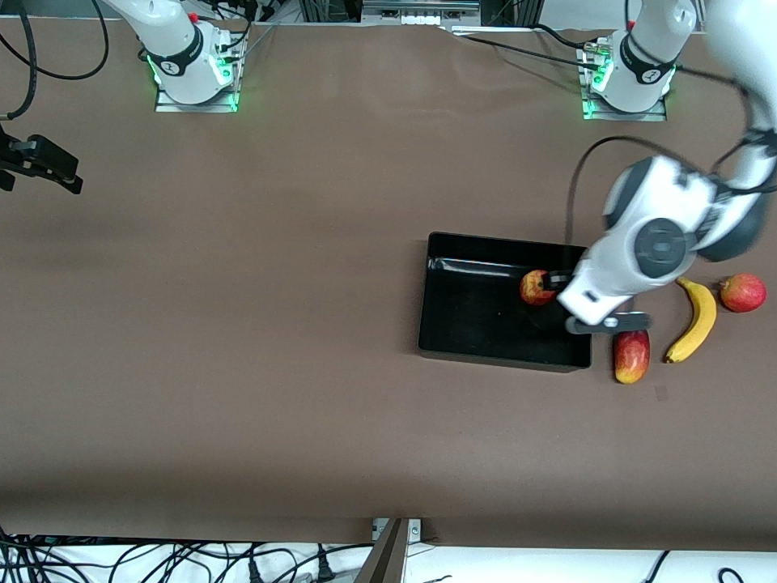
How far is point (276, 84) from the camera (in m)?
1.280
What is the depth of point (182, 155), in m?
1.219
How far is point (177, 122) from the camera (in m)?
1.250
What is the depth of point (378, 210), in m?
1.178
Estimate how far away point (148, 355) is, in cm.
106.7
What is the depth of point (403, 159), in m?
1.214
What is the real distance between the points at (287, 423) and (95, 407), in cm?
38.0
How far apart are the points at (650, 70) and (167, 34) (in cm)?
102.5
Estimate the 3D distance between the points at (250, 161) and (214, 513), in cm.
74.8
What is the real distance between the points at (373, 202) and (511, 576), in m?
0.793
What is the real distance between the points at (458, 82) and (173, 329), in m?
0.853
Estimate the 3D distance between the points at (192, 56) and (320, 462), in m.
0.913
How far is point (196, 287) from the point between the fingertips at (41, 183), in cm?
45.4
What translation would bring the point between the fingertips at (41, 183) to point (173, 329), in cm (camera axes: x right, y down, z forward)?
-0.8, 21.8, 40.4
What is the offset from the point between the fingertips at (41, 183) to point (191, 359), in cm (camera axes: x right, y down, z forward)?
3.6, 27.6, 38.4
